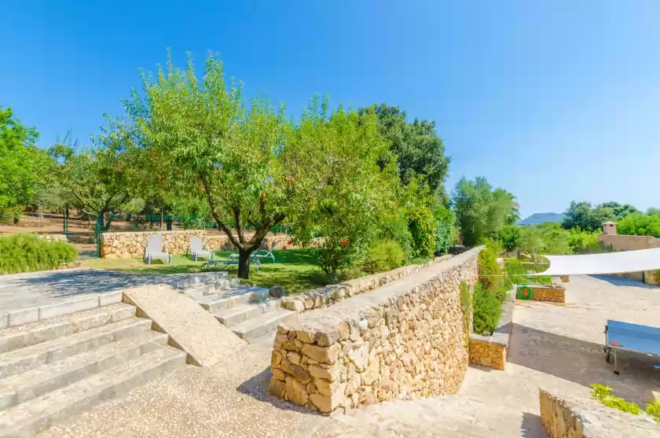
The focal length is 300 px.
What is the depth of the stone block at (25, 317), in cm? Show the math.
Edges: (8, 320), (38, 313)
Actual size ~ 38.2 cm
Size in pixels = sqrt((38 - 8)**2 + (320 - 313)**2) = 31 px
Depth = focal length * actual size / size in pixels = 300 * 38.2 / 31 = 369.7 cm
